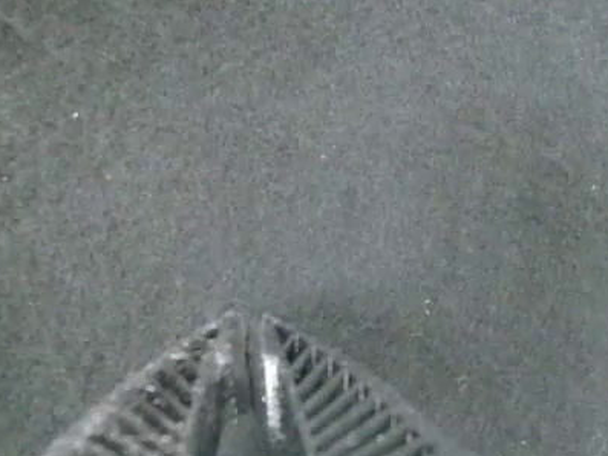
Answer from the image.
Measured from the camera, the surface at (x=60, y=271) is 5.6 inches away.
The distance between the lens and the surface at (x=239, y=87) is 6.5 inches.
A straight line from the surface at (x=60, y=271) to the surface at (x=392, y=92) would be 3.7 inches long.
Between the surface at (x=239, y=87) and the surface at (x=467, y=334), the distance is 3.3 inches.
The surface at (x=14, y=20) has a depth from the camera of 5.9 inches.
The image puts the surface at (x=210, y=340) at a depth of 4.8 inches.
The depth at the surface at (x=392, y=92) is 7.1 inches.
